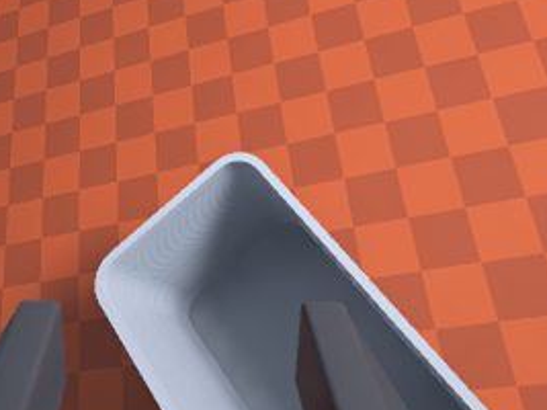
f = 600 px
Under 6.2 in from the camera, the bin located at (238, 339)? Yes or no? no
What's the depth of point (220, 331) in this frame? around 10.7 in
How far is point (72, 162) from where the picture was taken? around 12.6 in
